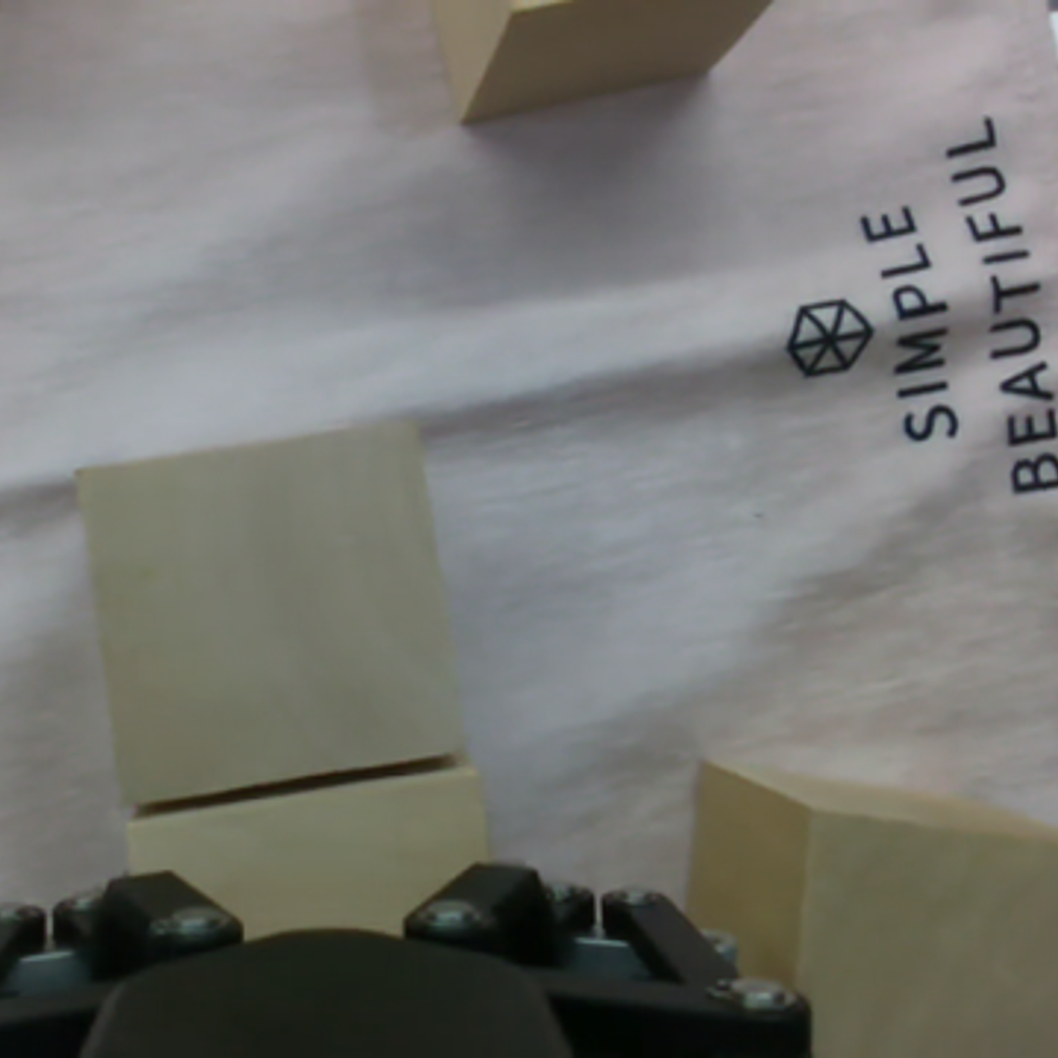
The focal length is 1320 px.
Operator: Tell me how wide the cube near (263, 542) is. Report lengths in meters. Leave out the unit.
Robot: 0.058
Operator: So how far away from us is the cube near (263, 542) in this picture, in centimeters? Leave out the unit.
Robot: 22.5
